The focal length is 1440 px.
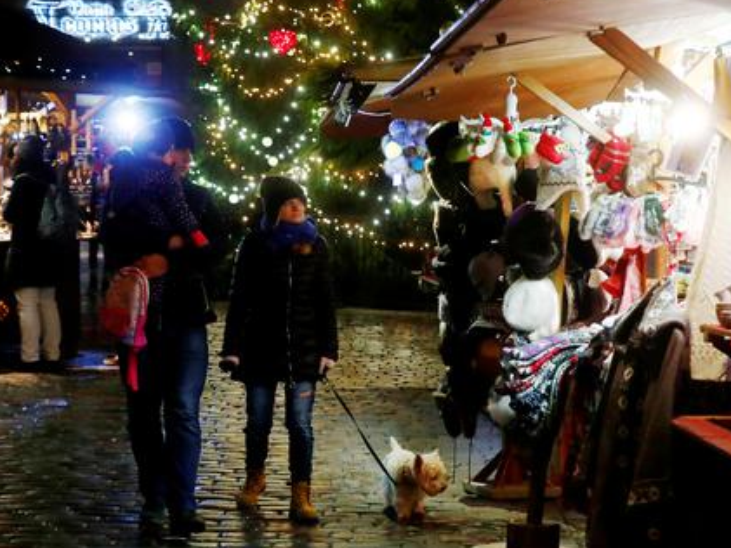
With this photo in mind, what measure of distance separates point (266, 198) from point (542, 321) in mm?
1763

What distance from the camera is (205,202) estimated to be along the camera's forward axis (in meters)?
8.07

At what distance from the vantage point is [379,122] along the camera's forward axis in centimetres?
1149

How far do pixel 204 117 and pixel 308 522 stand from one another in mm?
16237

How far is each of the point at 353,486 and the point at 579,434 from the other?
2.48 meters

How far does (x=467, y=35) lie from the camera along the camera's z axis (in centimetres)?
621

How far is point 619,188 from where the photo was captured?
24.3 ft

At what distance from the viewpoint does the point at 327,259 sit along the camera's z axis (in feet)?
27.8

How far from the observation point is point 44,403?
41.5ft

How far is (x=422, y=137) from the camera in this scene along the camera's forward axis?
11.2m

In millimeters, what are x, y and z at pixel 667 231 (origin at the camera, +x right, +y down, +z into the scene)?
(1572, -222, 7422)

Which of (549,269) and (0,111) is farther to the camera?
(0,111)

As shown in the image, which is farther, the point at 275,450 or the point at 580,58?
the point at 275,450

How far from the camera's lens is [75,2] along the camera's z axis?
33350 mm

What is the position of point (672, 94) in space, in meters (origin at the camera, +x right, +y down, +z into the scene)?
(1.31, -0.77, 6.09)

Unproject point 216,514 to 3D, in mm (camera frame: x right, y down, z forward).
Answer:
(-884, 1424, 8528)

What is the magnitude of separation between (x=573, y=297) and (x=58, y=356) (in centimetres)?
797

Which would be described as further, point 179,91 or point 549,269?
point 179,91

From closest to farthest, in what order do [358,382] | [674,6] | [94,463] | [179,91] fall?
[674,6] → [94,463] → [358,382] → [179,91]

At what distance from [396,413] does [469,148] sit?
396cm

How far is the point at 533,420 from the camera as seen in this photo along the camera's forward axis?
7.23 metres

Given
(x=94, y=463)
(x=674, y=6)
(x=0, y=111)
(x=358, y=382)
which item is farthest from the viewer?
(x=0, y=111)

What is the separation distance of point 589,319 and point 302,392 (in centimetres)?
173
